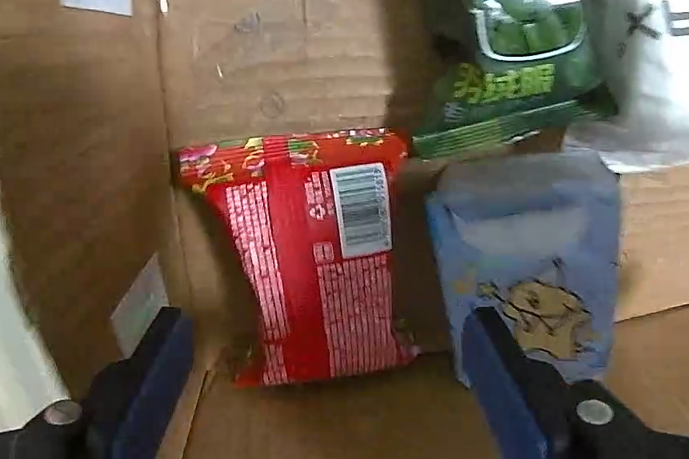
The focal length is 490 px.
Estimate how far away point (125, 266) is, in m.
0.138
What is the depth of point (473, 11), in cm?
13.4
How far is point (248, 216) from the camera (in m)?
0.158
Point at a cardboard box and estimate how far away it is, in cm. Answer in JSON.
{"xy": [65, 89], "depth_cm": 10.7}
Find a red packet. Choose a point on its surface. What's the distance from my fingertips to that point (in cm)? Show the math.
Where the fingertips would meet: at (325, 310), depth ≈ 13.1 cm
Red packet: at (313, 265), depth ≈ 16.0 cm
Forward = object depth - fingertip depth = 16.0 - 13.1 = 2.9 cm
Right of the fingertips ≈ -0.4 cm
Down from the fingertips ≈ -0.7 cm
Distance = √(forward² + right² + down²) = √(2.9² + (-0.4)² + (-0.7)²) = 3.0 cm
